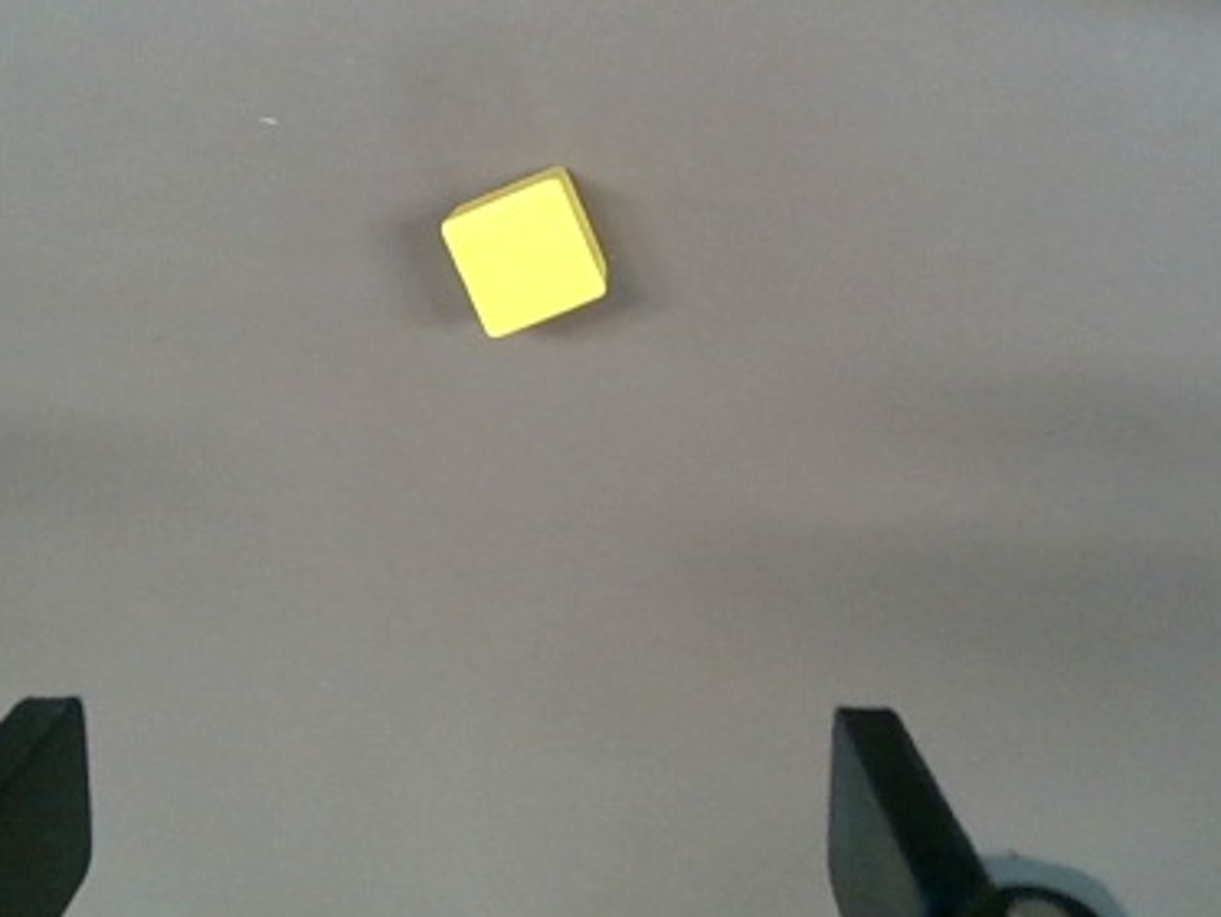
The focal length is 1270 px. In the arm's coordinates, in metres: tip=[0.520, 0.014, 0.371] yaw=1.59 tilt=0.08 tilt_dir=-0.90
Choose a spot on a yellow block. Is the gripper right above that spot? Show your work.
Yellow block: pixel (528, 257)
Spot straight below the gripper: (569, 294)
Gap right in the picture ≈ -0.016 m
Gap up in the picture ≈ 0.014 m
Picture right, in the arm's axes = (cos(yaw), sin(yaw)) = (cos(1.59), sin(1.59)) = (-0.019, 1.000)
Picture up, in the arm's axes = (-sin(yaw), cos(yaw)) = (-1.000, -0.019)
Move = gap right · picture right + gap up · picture up = -0.016 · (-0.019, 1.000) + 0.014 · (-1.000, -0.019) = (-0.014, -0.016) m
New position = tip + move = (0.520, 0.014) + (-0.014, -0.016) = (0.506, -0.002) m
Length of the move = √((-0.014)² + (-0.016)²) = 0.021 m
Lined up (within 0.02 m)? 0.021 ≥ 0.02, so no
